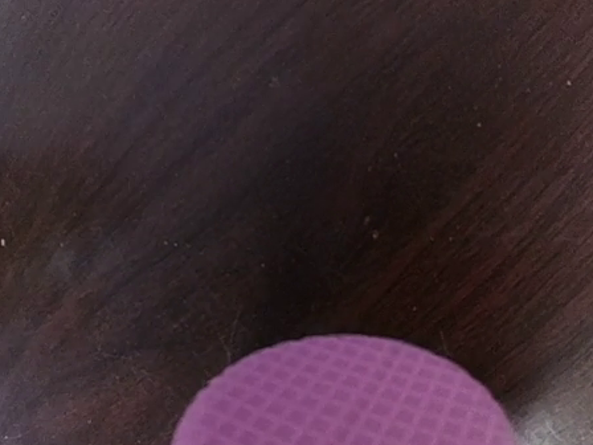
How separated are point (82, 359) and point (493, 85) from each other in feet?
0.496

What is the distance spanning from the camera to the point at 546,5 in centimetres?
8.3

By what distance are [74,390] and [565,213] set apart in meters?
0.167

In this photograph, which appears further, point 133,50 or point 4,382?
point 4,382

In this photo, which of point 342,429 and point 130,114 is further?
point 130,114

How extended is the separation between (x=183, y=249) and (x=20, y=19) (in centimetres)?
11.5

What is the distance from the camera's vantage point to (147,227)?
0.124m

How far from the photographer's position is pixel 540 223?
0.293ft

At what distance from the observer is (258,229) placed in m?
0.112

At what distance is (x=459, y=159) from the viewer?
0.094 metres

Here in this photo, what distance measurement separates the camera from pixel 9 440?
0.562 feet

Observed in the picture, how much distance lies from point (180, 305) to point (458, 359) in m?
0.076

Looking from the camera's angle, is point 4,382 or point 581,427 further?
point 4,382

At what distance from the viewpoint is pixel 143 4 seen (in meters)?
0.118

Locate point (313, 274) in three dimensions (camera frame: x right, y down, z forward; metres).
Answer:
(0.004, 0.013, 0.109)

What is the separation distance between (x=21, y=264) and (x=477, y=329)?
6.09 inches

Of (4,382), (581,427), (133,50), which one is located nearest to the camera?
(581,427)

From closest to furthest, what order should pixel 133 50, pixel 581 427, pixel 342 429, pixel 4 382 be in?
pixel 342 429
pixel 581 427
pixel 133 50
pixel 4 382

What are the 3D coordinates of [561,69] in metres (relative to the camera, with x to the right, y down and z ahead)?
(0.058, -0.035, 0.084)

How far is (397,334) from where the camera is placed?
103mm

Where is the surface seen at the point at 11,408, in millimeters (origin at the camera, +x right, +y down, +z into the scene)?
(-132, 83, 165)

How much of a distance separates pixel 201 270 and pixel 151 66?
0.059 meters

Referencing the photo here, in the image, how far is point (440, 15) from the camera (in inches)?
3.62
